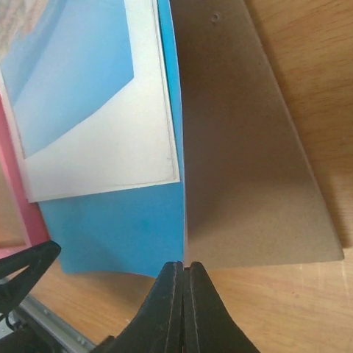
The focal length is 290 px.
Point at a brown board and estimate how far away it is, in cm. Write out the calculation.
Position in the image: (258, 168)
Opposite edges: (250, 16), (265, 265)
Span in the image = sqrt((265 - 250)^2 + (265 - 16)^2) = 249 px
Real span ≈ 11.2 cm
Distance = focal length * real span / span in the image = 290 * 11.2 / 249 = 13.0 cm
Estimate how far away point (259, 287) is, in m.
0.149
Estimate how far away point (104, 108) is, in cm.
20.3
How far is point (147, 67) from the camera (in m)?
0.164
